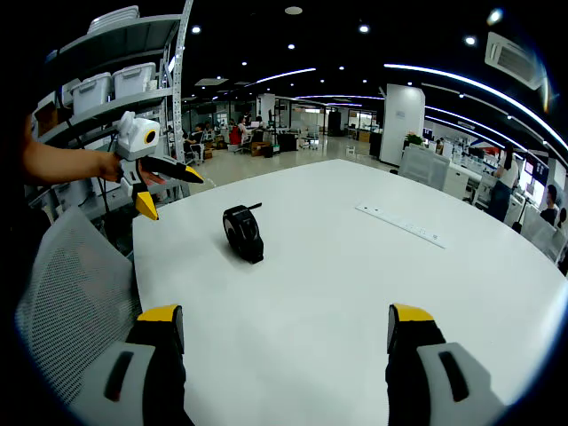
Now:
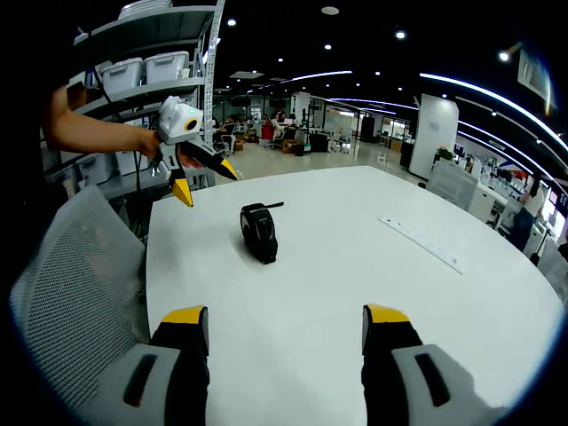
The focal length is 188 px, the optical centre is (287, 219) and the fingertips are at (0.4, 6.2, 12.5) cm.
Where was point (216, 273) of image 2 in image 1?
[206, 278]
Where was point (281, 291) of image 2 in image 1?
[273, 287]
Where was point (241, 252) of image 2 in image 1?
[228, 255]
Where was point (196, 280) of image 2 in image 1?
[186, 287]
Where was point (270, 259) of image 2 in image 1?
[257, 258]
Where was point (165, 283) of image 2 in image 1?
[157, 294]
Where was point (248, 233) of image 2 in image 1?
[232, 236]
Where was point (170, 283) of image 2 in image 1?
[162, 293]
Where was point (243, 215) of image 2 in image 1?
[226, 218]
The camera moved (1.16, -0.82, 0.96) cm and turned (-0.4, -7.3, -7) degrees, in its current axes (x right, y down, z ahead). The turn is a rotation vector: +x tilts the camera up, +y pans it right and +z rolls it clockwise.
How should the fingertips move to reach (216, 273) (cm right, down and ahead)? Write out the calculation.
In image 1: (206, 278)
Lens distortion: too large to triangulate
Depth ≈ 29.3 cm
Right of the camera ≈ -12.2 cm
Down from the camera ≈ 9.2 cm
Offset = (right, down, depth) − fingertips = (-12.2, 9.2, 29.3) − (0.4, 6.2, 12.5) = (-12.6, 3.0, 16.8) cm
Would closing now pinch that exact spot? no
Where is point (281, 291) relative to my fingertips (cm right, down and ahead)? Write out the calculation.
In image 1: (273, 287)
Lens distortion: small
With the camera's turn undone = (273, 287) rotated by (0.4, 7.3, 7) degrees = (289, 285)
Disparity in x = 289 − 281 = 8 px, too small to triangulate
Depth ≈ 27.5 cm
Right of the camera ≈ -0.9 cm
Down from the camera ≈ 11.2 cm
Offset = (right, down, depth) − fingertips = (-0.9, 11.2, 27.5) − (0.4, 6.2, 12.5) = (-1.3, 5.0, 15.0) cm
Would closing now pinch that exact spot? no
